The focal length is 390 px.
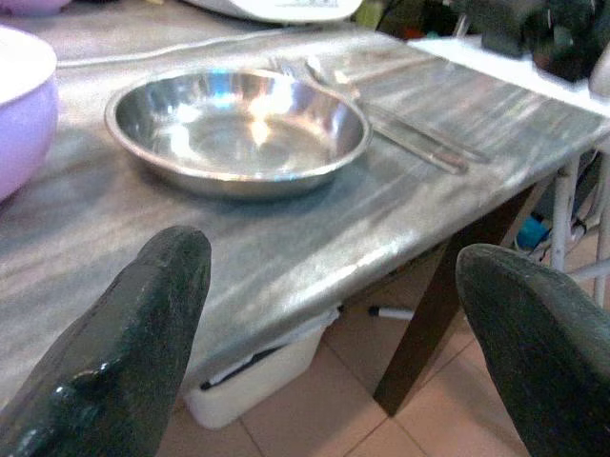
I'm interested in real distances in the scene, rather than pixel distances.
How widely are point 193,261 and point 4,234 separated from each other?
0.480 feet

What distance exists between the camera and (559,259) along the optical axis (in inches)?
30.80

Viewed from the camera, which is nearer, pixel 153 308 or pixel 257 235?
pixel 153 308

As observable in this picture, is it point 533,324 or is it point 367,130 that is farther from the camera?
point 367,130

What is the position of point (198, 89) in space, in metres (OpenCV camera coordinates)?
(-0.079, -0.100, 0.278)

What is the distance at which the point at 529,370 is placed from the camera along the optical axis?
2.83 inches

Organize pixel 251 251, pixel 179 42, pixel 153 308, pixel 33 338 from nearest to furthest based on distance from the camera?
pixel 153 308
pixel 33 338
pixel 251 251
pixel 179 42

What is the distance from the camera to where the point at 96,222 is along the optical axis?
193mm

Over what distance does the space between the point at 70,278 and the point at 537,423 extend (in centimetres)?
17.2

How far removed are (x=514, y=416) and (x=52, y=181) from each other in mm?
236

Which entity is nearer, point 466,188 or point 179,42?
point 466,188

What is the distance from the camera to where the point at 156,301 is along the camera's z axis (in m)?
0.066

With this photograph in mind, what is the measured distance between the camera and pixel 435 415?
899 millimetres

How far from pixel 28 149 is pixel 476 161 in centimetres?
29.1

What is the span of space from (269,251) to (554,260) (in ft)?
2.603

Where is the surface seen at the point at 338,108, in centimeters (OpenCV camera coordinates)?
(2.2, -8.8, 28.3)

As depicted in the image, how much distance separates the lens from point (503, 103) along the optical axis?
17.14 inches

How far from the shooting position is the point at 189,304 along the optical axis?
8.6cm

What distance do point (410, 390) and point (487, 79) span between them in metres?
0.599

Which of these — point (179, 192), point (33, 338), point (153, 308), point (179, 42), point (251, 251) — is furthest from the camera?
point (179, 42)

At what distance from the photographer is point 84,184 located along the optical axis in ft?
0.706

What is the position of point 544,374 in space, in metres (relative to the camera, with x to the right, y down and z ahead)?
(0.041, 0.026, 0.068)

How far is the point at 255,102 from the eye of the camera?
294 millimetres
